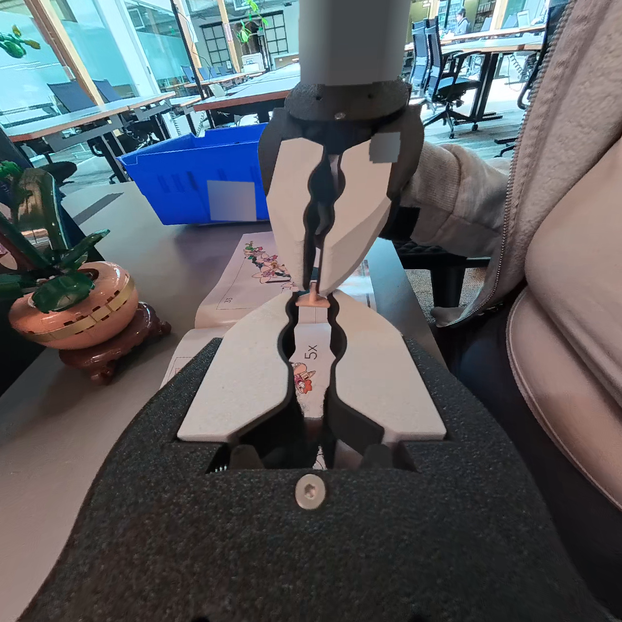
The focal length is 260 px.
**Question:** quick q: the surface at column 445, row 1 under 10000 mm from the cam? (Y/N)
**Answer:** Y

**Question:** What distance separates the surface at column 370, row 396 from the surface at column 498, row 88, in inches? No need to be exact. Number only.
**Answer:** 227

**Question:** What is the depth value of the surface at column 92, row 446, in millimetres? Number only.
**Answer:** 182

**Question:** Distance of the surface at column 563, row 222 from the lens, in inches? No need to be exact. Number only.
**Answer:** 7

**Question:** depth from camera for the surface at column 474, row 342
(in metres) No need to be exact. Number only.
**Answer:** 0.28

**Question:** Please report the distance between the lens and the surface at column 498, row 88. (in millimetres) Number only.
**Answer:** 3882

